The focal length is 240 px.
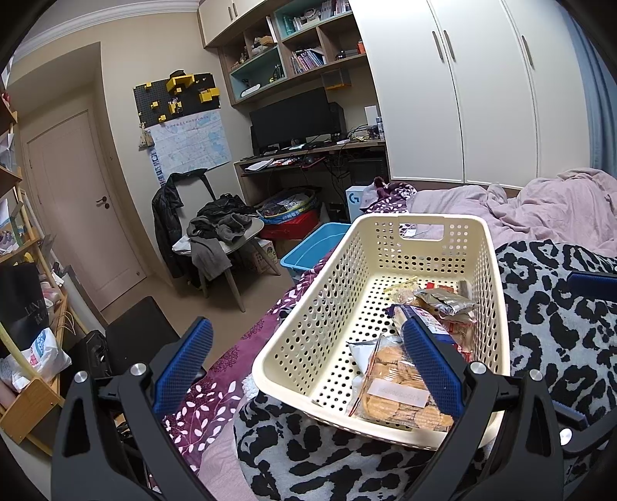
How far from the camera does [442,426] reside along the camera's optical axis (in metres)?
0.130

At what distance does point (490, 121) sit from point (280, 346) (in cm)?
133.2

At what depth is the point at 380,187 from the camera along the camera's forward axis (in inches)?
50.37

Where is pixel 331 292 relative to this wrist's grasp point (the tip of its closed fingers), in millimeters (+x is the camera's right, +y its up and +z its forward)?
(29, -11, 137)

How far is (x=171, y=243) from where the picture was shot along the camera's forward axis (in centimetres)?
142.9

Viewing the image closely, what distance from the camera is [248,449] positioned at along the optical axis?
0.210 metres

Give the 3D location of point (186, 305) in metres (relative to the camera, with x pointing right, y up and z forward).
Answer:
(-0.924, -0.409, 1.639)

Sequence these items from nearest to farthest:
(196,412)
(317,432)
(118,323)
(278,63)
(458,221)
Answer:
1. (317,432)
2. (458,221)
3. (196,412)
4. (118,323)
5. (278,63)

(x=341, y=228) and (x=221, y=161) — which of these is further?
(x=221, y=161)

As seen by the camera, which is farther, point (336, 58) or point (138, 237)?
point (138, 237)

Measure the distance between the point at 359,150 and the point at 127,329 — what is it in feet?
5.368

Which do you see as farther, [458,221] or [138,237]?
[138,237]

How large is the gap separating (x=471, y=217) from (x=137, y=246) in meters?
2.751

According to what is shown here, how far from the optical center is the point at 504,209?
0.620 meters

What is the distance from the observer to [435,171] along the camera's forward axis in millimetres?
1127

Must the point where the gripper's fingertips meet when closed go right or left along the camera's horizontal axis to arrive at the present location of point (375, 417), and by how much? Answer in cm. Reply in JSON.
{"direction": "right", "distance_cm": 5.7}

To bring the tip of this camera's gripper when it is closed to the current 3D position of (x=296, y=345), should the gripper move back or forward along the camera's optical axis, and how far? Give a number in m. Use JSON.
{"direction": "forward", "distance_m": 0.086}

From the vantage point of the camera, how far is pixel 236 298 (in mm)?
1440

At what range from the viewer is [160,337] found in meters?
0.665

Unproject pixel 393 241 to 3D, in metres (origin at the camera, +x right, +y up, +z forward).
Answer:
(0.134, 0.018, 0.350)

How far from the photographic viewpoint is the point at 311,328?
23.5 centimetres

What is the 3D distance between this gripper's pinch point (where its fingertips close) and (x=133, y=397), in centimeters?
9.9

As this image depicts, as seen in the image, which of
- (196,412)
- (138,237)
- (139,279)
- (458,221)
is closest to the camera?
(458,221)

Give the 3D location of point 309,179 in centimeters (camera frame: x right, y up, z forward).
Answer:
(2.5, 70.7, 221.2)

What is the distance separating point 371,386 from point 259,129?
223.0 cm

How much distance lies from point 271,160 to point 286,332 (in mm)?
1771

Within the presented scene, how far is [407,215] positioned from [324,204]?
4.999 feet
